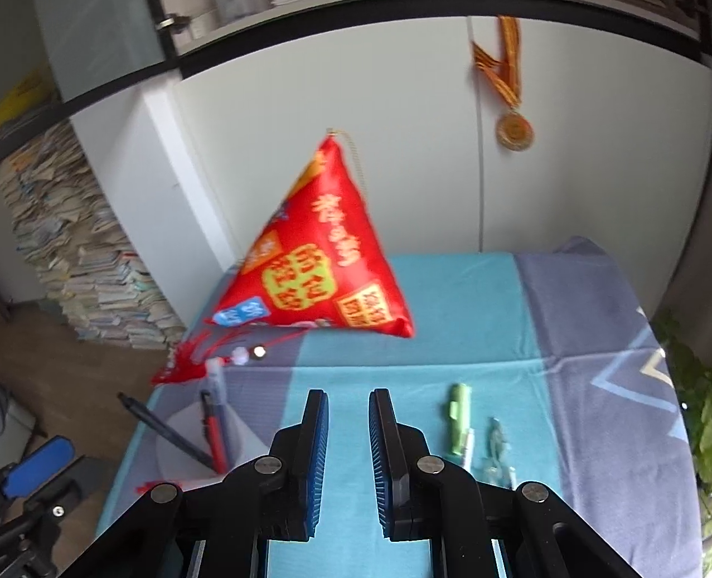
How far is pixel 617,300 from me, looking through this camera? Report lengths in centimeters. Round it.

It's about 33 centimeters away.

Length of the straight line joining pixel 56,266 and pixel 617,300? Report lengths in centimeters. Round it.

Estimated: 166 centimeters.

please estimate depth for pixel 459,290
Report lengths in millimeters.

Looks like 394 millimeters.

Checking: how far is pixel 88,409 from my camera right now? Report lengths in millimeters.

Pixel 88,409 sits about 991 millimeters away.

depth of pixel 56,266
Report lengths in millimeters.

990 millimeters or so.

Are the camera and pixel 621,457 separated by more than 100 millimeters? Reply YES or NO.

YES

